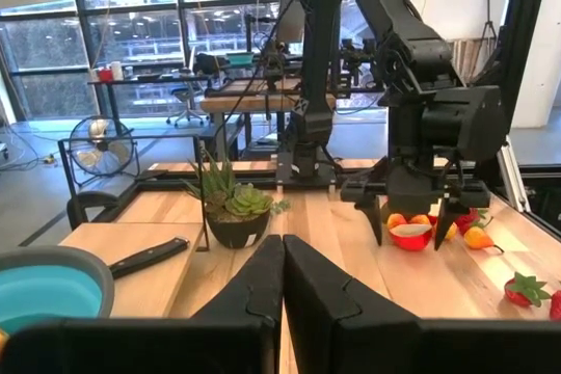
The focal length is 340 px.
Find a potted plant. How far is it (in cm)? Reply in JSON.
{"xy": [240, 207], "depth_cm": 50.3}
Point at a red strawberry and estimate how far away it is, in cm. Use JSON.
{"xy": [525, 292], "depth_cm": 37.0}
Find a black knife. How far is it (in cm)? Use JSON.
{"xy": [139, 261], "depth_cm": 40.5}
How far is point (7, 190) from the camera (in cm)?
296.6
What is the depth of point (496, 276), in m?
0.429
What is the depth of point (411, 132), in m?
0.401
